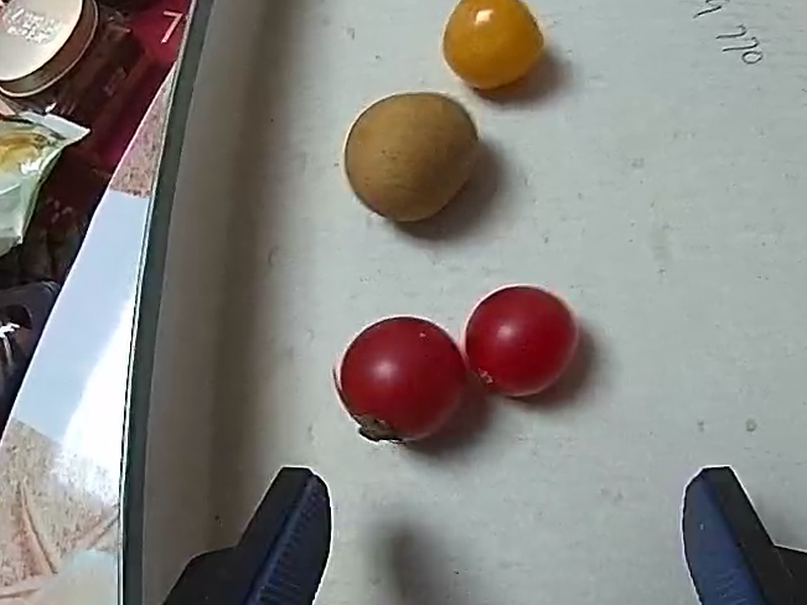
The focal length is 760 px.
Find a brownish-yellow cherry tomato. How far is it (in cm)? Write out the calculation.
Location: (495, 40)
Opposite edges: (456, 4), (525, 74)
Size in pixels = √((525 − 456)² + (74 − 4)²) = 98 px
Actual size ≈ 2.1 cm
Depth = focal length × actual size ÷ size in pixels = 760 × 2.1 ÷ 98 = 16.3 cm
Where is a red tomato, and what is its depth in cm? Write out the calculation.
Location: (522, 336)
Opposite edges: (480, 379), (560, 300)
Size in pixels = √((560 − 480)² + (379 − 300)²) = 112 px
Actual size ≈ 2.0 cm
Depth = focal length × actual size ÷ size in pixels = 760 × 2.0 ÷ 112 = 13.6 cm
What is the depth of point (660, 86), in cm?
16.8
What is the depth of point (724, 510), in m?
0.104
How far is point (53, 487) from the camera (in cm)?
14.8
